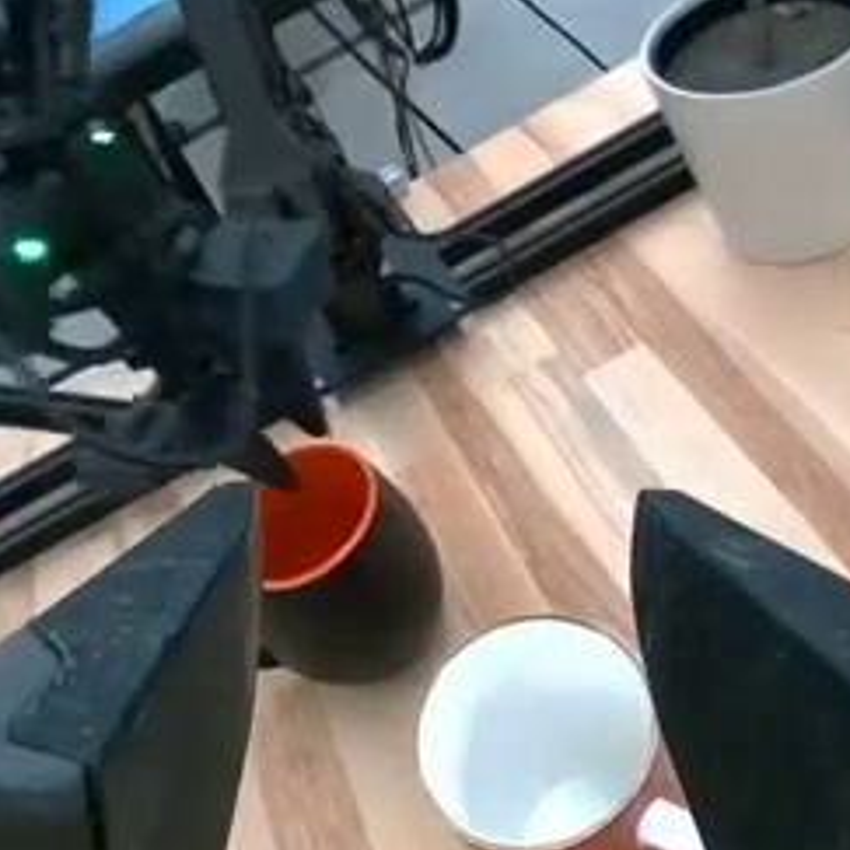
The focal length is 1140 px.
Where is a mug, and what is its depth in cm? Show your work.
Location: (348, 557)
Opposite edges: (343, 447), (357, 681)
Span in the image = √((357 − 343)² + (681 − 447)²) = 234 px
Physical span ≈ 11.9 cm
Depth = focal length × physical span / span in the image = 1140 × 11.9 / 234 = 58.0 cm
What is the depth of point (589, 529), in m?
0.624
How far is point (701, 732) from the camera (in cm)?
8.9
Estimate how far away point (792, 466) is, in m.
0.597
